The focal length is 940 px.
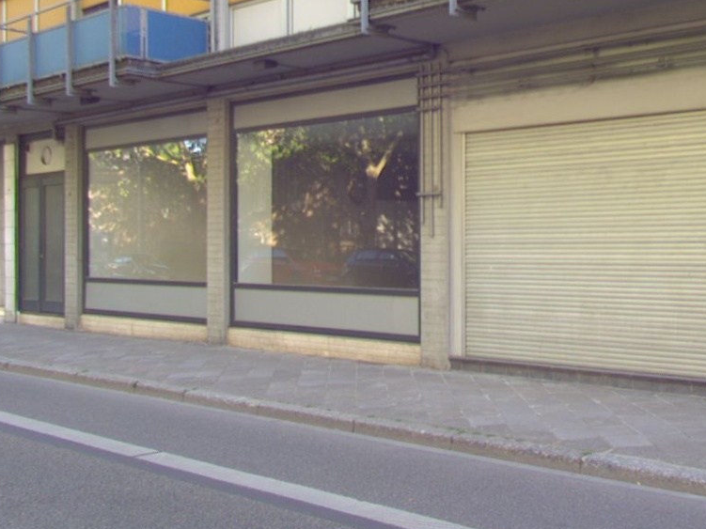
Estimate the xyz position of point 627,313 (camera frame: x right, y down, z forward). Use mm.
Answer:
(2657, 458, 8945)

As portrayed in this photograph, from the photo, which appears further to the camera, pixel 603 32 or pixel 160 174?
pixel 160 174

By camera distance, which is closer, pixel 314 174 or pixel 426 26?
pixel 426 26

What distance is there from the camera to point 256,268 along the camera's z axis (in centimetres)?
1350

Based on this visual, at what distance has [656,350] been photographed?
28.7 ft

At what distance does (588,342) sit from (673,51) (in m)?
2.85

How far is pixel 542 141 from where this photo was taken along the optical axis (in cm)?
958

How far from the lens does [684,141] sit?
27.9 ft

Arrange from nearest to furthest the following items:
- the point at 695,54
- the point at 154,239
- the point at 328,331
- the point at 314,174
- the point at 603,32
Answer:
1. the point at 695,54
2. the point at 603,32
3. the point at 328,331
4. the point at 154,239
5. the point at 314,174

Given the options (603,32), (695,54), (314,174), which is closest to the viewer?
(695,54)

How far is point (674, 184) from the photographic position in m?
8.58

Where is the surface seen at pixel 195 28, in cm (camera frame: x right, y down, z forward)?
(-218, -321, 1309)

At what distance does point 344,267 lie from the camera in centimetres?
2046

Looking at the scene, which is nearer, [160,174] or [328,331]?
[328,331]

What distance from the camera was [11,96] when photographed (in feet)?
47.7

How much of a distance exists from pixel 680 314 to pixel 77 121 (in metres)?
10.8

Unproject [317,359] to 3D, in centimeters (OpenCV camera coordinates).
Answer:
(-43, 115, 1186)

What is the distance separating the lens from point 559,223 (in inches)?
374

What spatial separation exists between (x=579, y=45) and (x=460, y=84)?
1.60 metres

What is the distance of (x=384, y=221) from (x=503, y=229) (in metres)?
11.5

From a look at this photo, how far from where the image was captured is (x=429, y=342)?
10.6 m

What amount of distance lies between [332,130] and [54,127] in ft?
19.6

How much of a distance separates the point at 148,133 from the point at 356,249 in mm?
7136
